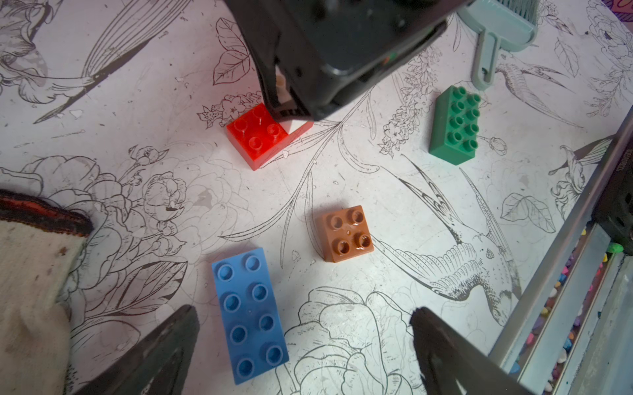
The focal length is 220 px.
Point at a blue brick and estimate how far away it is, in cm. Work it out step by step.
Position in the image: (254, 332)
Edge pixels: (222, 322), (277, 309)
Apparent size = sqrt((277 - 222)^2 + (322 - 309)^2) = 57 px
Actual size: about 3.2 cm
Depth = focal length * actual size / apparent size = 220 * 3.2 / 57 = 12.4 cm
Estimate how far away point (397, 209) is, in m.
0.19
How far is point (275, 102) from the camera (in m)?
0.14
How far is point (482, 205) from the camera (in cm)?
21.4
